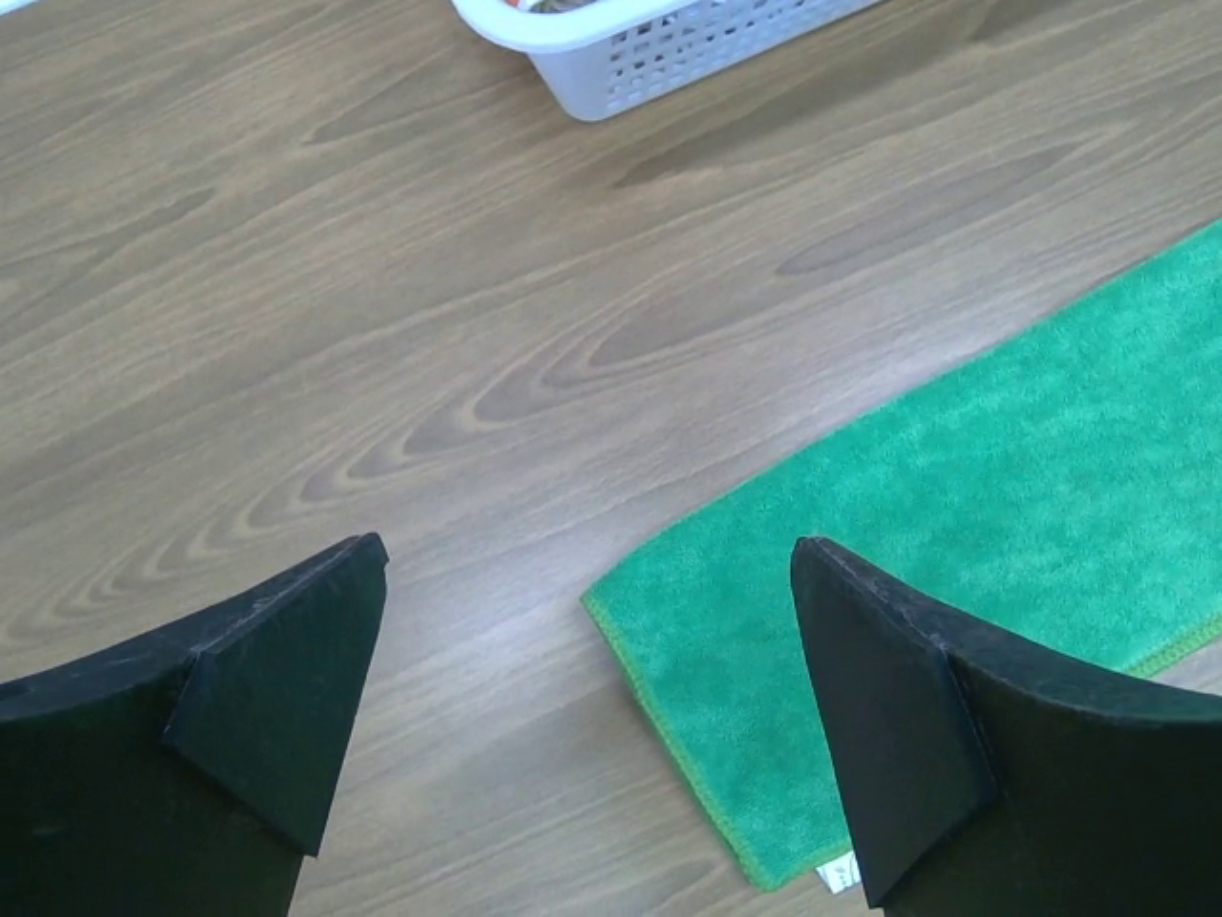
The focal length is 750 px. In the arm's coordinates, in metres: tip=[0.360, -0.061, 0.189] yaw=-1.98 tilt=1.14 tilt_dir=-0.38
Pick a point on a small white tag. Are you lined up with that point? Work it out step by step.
Small white tag: at (842, 883)
Spot straight below the gripper: (632, 608)
Error right in the image ≈ 0.081 m
Error up in the image ≈ -0.107 m
Image right, in the arm's axes = (cos(yaw), sin(yaw)) = (cos(-1.98), sin(-1.98)) = (-0.398, -0.917)
Image up, in the arm's axes = (-sin(yaw), cos(yaw)) = (0.917, -0.398)
Move = error right · image right + error up · image up = 0.081 · (-0.398, -0.917) + (-0.107) · (0.917, -0.398) = (-0.130, -0.032) m
Goal = tip + move = (0.360, -0.061) + (-0.130, -0.032) = (0.230, -0.093) m
Length of the move = √((-0.130)² + (-0.032)²) = 0.134 m
Lined up (within 0.02 m)? 0.134 ≥ 0.02, so no
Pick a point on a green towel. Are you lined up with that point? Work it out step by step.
Green towel: at (1037, 488)
Spot straight below the gripper: (632, 608)
Error right in the image ≈ 0.173 m
Error up in the image ≈ 0.048 m
Image right, in the arm's axes = (cos(yaw), sin(yaw)) = (cos(-1.98), sin(-1.98)) = (-0.398, -0.917)
Image up, in the arm's axes = (-sin(yaw), cos(yaw)) = (0.917, -0.398)
Move = error right · image right + error up · image up = 0.173 · (-0.398, -0.917) + 0.048 · (0.917, -0.398) = (-0.025, -0.178) m
Goal = tip + move = (0.360, -0.061) + (-0.025, -0.178) = (0.335, -0.239) m
Length of the move = √((-0.025)² + (-0.178)²) = 0.180 m
Lined up (within 0.02 m)? 0.180 ≥ 0.02, so no
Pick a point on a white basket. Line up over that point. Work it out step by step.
White basket: at (608, 56)
Spot straight below the gripper: (632, 608)
Error right in the image ≈ -0.003 m
Error up in the image ≈ 0.216 m
Image right, in the arm's axes = (cos(yaw), sin(yaw)) = (cos(-1.98), sin(-1.98)) = (-0.398, -0.917)
Image up, in the arm's axes = (-sin(yaw), cos(yaw)) = (0.917, -0.398)
Move = error right · image right + error up · image up = -0.003 · (-0.398, -0.917) + 0.216 · (0.917, -0.398) = (0.199, -0.083) m
Goal = tip + move = (0.360, -0.061) + (0.199, -0.083) = (0.559, -0.144) m
Length of the move = √(0.199² + (-0.083)²) = 0.216 m
Lined up to begin with (within 0.02 m)? 0.216 ≥ 0.02, so no
